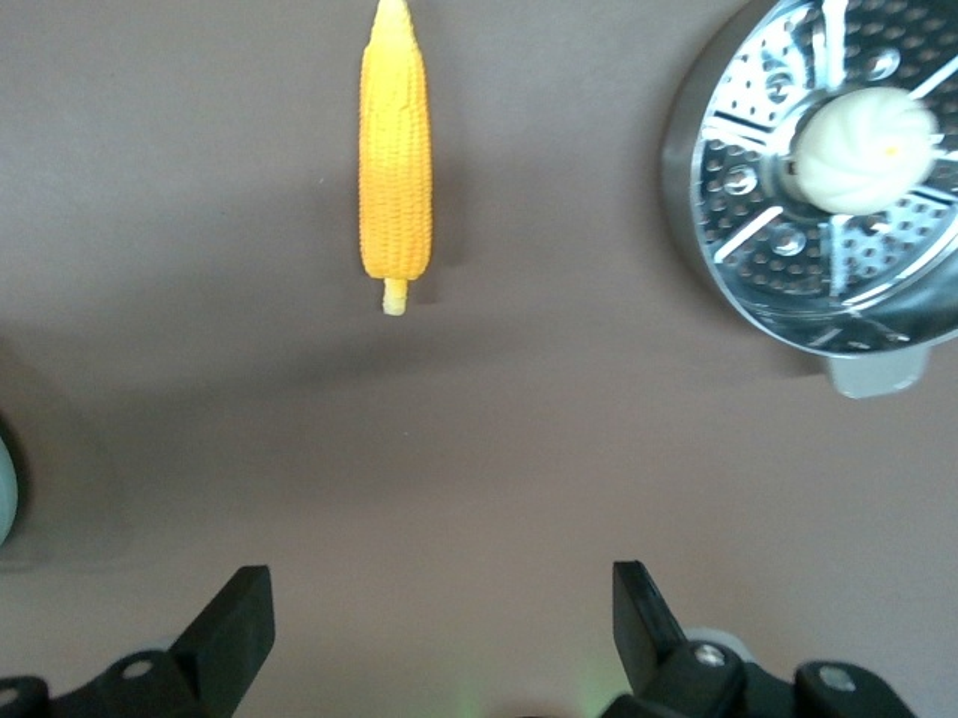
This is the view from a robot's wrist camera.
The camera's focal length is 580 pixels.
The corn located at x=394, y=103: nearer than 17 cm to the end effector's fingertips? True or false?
False
